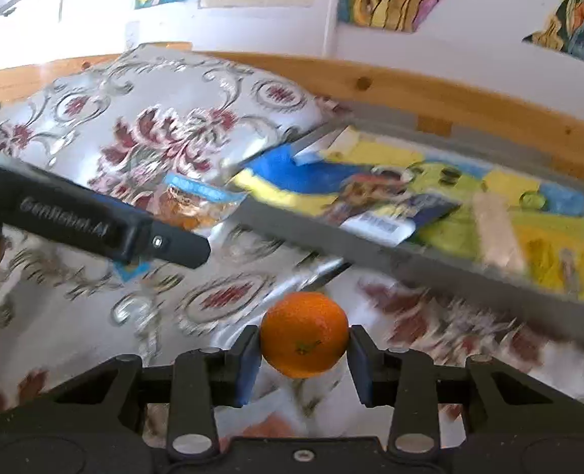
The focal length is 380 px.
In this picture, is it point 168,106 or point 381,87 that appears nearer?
point 168,106

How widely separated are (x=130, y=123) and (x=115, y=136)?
0.091 ft

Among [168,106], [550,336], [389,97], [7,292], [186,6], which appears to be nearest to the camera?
[550,336]

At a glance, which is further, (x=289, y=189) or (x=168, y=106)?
(x=168, y=106)

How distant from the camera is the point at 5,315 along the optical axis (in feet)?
0.76

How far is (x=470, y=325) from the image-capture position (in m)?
0.23

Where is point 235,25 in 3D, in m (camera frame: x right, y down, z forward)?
(-0.111, -0.406, 0.642)

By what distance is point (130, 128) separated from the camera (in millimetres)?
403

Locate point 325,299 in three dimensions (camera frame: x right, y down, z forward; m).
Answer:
(0.013, 0.024, 0.147)

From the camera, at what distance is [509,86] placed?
0.45 m

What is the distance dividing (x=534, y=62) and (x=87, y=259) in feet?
1.96

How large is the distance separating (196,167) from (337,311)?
29.0 centimetres

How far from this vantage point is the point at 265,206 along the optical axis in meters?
0.32

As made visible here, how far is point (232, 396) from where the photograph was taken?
0.10 m

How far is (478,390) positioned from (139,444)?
2.68 inches

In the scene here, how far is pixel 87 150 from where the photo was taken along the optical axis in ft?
1.19

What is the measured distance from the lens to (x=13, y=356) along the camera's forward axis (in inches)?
8.83
